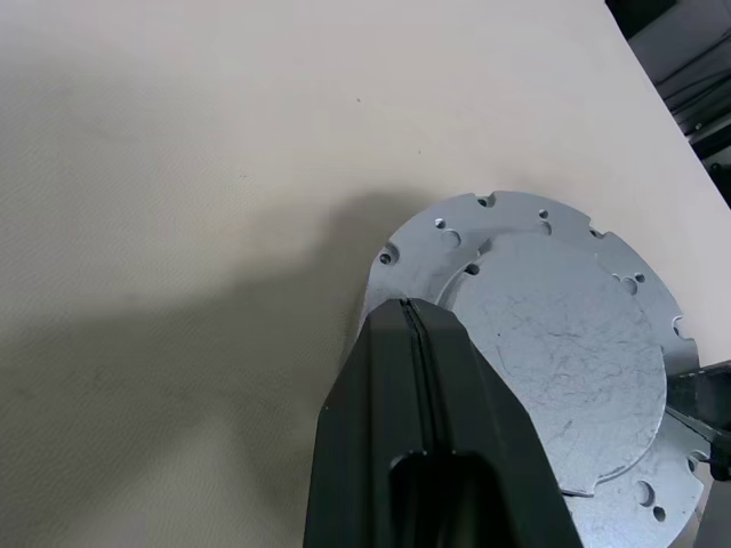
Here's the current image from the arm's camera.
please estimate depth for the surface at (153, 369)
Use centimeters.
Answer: ~10.2 centimeters
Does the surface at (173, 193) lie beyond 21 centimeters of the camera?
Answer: no
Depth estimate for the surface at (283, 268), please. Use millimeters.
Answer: ~128 millimeters
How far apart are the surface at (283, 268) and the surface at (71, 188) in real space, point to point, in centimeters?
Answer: ~5.5 centimeters
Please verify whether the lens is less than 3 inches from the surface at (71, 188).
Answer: no
